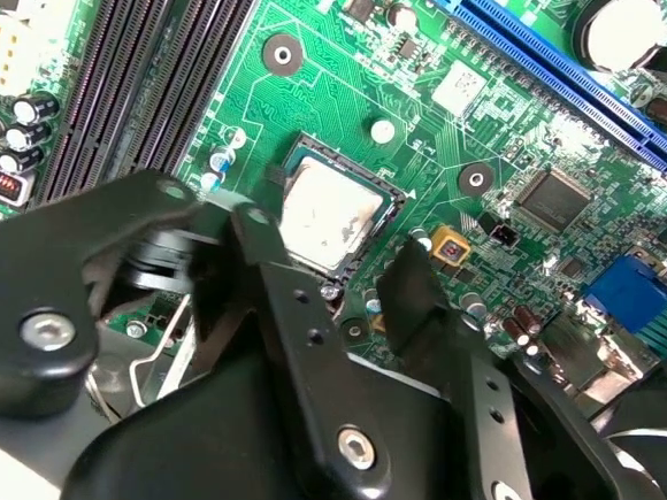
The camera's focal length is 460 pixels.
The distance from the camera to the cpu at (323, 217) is 15 centimeters.
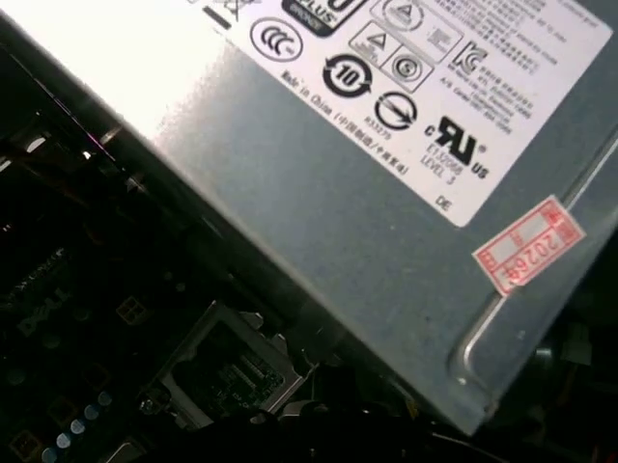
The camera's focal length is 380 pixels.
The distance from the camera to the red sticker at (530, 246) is 5 centimeters.
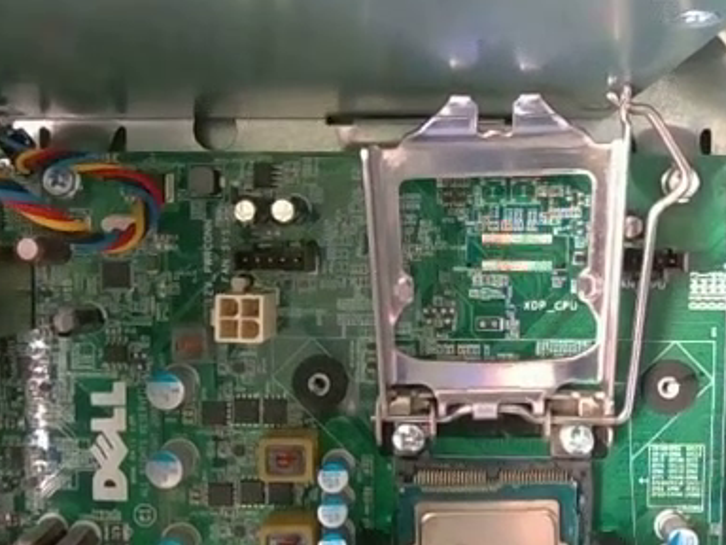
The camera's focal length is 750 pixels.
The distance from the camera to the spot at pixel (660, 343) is 15 centimeters.
